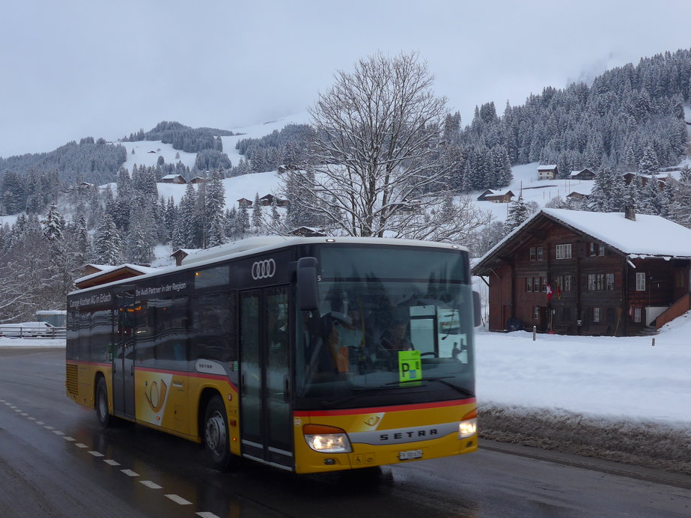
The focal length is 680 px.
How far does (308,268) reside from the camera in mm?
7227

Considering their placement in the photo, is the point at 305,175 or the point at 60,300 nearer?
the point at 305,175

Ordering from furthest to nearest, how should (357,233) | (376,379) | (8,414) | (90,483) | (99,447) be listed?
(357,233) > (8,414) > (99,447) > (90,483) > (376,379)

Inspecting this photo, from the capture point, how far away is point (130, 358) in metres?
12.7

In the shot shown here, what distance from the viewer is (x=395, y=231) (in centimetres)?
3021

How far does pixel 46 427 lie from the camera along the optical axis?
14.0 metres

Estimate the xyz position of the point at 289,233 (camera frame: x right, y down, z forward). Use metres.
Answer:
(-2.55, -1.17, 30.81)

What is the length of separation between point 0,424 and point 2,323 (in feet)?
198

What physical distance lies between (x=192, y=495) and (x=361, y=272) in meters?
3.45

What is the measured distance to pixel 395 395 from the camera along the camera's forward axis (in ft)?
24.7

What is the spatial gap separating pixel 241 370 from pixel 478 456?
401 cm

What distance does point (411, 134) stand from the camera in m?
30.4

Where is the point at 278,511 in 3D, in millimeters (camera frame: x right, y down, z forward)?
(-740, 2772, 7345)

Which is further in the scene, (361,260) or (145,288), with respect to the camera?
(145,288)

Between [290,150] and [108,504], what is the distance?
2577cm

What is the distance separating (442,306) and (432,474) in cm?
247

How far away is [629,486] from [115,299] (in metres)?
9.98

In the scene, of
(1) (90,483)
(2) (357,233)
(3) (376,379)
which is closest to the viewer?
(3) (376,379)

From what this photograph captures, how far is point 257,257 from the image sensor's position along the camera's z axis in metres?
8.55

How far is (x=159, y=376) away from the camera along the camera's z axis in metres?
11.3

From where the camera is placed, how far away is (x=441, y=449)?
7.79 m

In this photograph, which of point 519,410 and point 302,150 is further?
point 302,150

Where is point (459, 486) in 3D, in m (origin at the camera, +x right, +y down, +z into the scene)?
(1.40, 2.81, 8.28)
